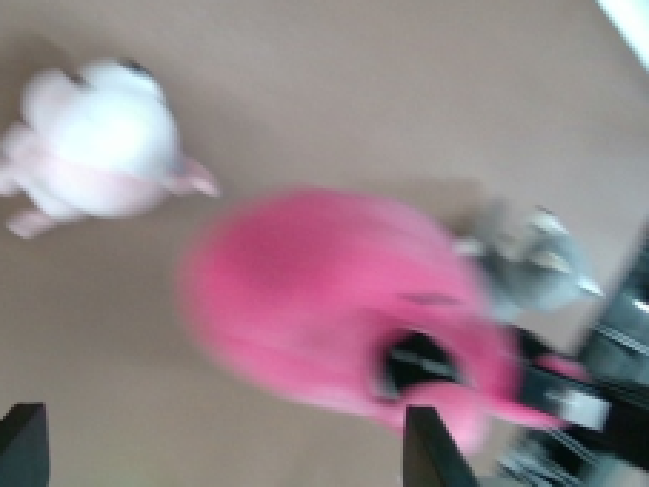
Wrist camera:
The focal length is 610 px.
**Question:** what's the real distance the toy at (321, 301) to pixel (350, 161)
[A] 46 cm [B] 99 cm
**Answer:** A

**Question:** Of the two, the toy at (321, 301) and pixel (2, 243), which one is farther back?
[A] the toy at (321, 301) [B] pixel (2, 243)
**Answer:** B

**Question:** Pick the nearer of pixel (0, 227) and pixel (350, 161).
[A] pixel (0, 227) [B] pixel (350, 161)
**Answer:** A

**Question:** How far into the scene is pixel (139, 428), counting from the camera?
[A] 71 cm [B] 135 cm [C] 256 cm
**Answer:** A

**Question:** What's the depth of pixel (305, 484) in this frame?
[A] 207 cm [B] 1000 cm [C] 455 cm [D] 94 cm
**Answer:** D

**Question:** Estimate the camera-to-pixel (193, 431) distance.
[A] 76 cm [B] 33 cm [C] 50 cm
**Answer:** A

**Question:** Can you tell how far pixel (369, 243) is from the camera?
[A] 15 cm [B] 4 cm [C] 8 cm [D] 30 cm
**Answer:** D

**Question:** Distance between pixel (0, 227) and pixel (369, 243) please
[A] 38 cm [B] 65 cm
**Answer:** A

